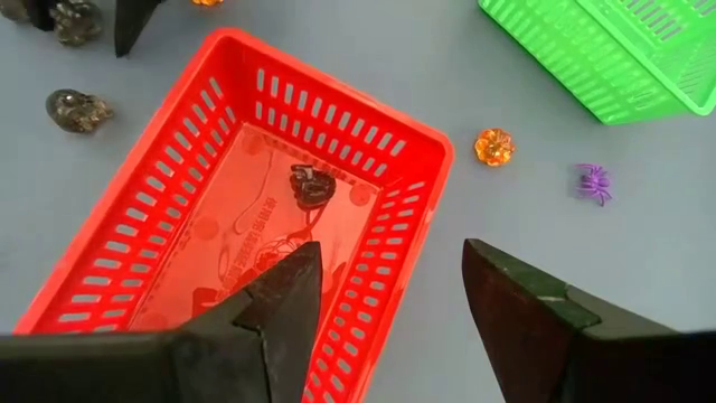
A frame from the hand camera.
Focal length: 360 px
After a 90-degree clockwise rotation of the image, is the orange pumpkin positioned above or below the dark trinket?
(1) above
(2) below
(2) below
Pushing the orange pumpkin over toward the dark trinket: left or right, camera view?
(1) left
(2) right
(1) left
